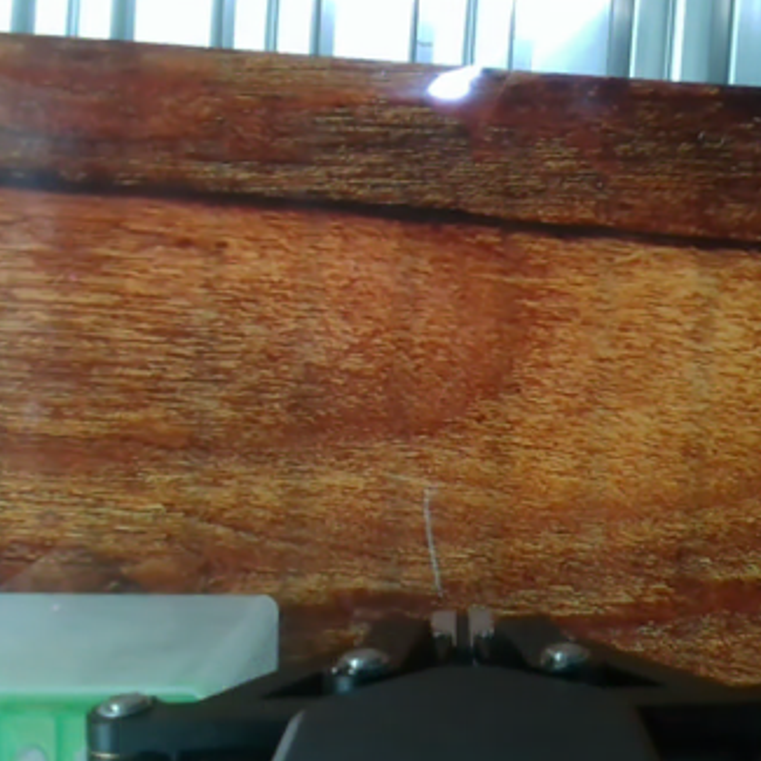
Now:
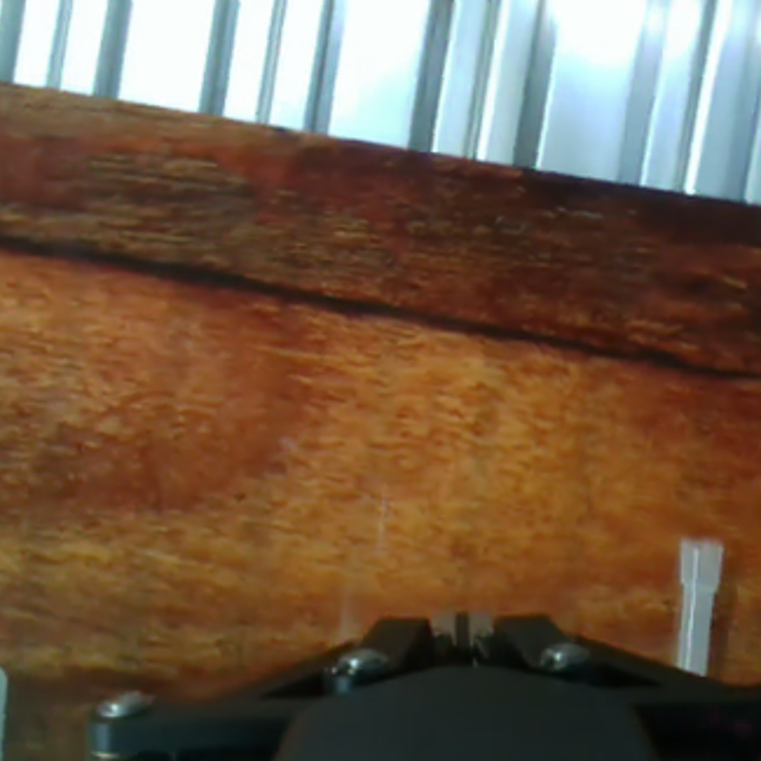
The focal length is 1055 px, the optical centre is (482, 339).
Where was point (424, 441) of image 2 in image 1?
[648, 351]
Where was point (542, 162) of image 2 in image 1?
[734, 78]
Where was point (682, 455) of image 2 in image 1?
out of view
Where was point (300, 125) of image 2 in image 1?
[505, 65]
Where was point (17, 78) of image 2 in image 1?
[236, 45]
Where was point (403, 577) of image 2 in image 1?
[640, 480]
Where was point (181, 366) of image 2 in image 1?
[414, 300]
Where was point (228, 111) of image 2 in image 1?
[436, 58]
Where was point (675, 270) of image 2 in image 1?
out of view
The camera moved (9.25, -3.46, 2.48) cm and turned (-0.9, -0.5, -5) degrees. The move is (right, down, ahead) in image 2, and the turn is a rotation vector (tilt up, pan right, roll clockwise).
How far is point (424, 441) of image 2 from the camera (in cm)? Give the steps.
Match in image 1: (648, 351)
Lens distortion: small
Without the rotation = (648, 351) rotated by (0.9, 0.5, 5) degrees = (656, 349)
Parallax in x = 656 − 424 = 232 px
Pixels from centre = 656 − 482 = 174 px
Depth = (focal length × move right − pixels from centre × move ahead) ÷ parallax = (1055 × 9.25 − 174 × 2.48) ÷ 232 = (9758.75 − 431.52) ÷ 232 = 9327.23 ÷ 232 = 40.2 cm
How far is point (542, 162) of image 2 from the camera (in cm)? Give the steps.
Match in image 1: (734, 78)
Lens distortion: small
Without the rotation = (734, 78) rotated by (0.9, 0.5, 5) degrees = (767, 83)
Parallax in x = 767 − 542 = 225 px
Pixels from centre = 767 − 482 = 285 px
Depth = (focal length × move right − pixels from centre × move ahead) ÷ parallax = (1055 × 9.25 − 285 × 2.48) ÷ 225 = (9758.75 − 706.8) ÷ 225 = 9051.95 ÷ 225 = 40.2 cm
